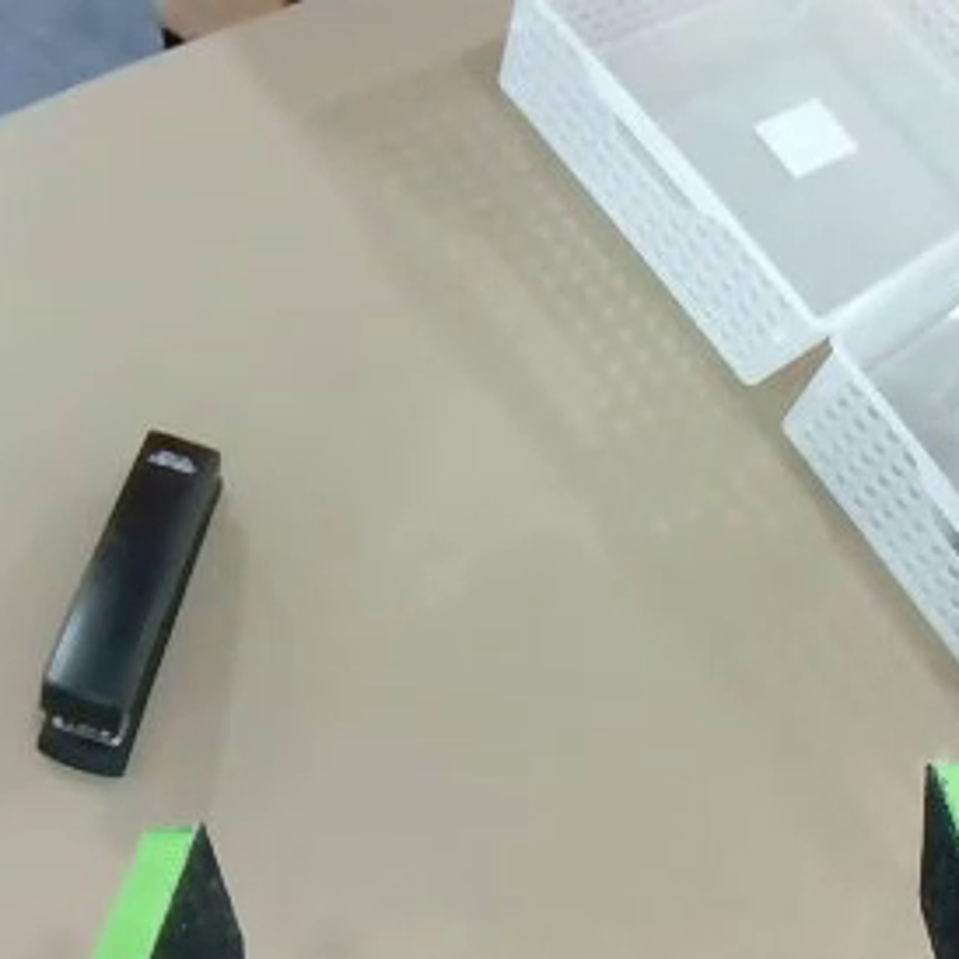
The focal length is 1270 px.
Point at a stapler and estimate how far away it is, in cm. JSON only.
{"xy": [131, 607], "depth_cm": 40.1}
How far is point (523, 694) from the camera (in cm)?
47.6
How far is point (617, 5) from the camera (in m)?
0.60
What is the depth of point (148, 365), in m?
0.49
